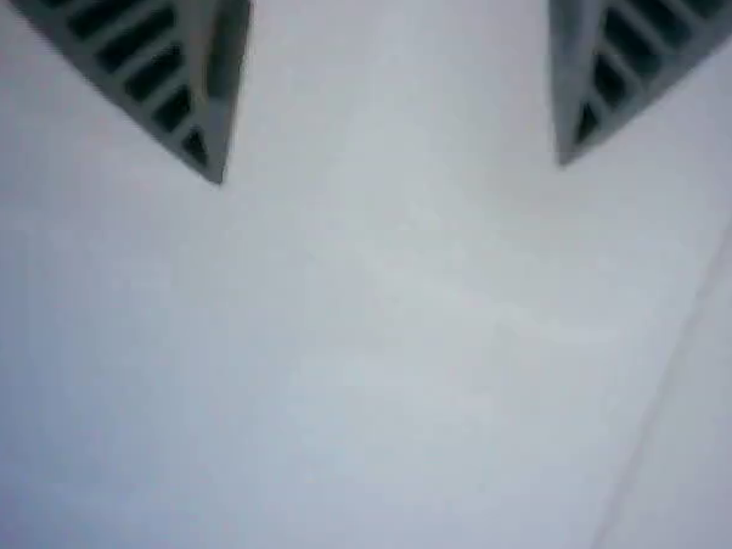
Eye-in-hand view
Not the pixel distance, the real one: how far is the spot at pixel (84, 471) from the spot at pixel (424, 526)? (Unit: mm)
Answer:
95
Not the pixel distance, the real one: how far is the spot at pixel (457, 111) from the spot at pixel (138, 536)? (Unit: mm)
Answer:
175
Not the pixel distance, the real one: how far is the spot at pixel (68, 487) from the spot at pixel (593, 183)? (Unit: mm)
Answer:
202
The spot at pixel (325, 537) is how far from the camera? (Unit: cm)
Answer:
15.4
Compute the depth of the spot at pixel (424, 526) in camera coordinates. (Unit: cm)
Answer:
16.1
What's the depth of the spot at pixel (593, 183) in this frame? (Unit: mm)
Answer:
216
